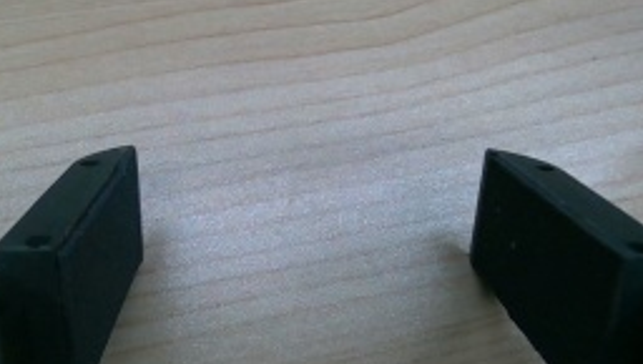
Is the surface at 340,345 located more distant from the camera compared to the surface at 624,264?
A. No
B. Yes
B. Yes
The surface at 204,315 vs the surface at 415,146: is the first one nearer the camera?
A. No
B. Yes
B. Yes
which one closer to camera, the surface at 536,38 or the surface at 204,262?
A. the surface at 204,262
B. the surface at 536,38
A. the surface at 204,262
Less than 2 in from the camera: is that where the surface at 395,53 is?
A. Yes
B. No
B. No
